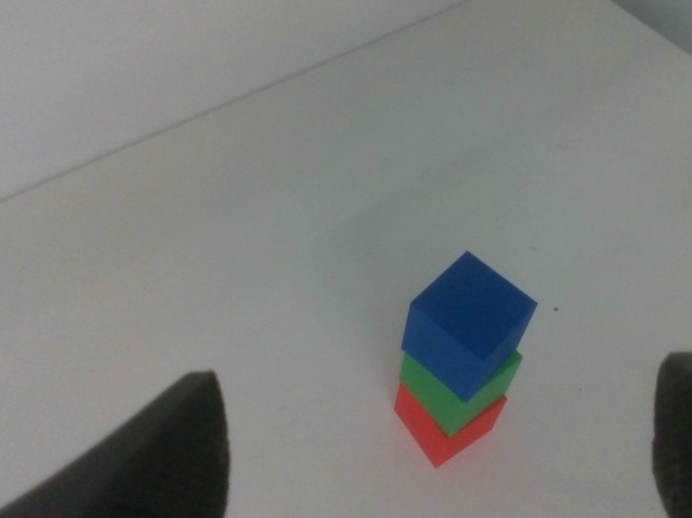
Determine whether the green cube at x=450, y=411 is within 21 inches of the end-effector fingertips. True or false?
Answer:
true
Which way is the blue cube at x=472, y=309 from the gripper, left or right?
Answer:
right
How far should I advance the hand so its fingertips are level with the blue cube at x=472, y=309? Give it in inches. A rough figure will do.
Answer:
9 inches
